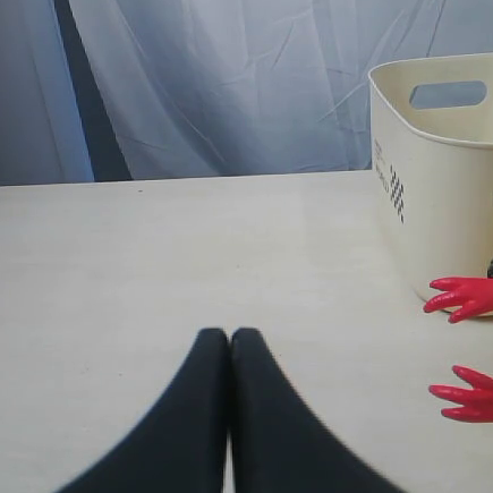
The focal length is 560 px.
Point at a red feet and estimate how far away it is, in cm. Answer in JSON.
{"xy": [492, 401], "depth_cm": 24.9}
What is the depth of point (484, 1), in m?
0.719
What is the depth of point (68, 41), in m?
0.945
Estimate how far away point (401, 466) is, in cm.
31.9
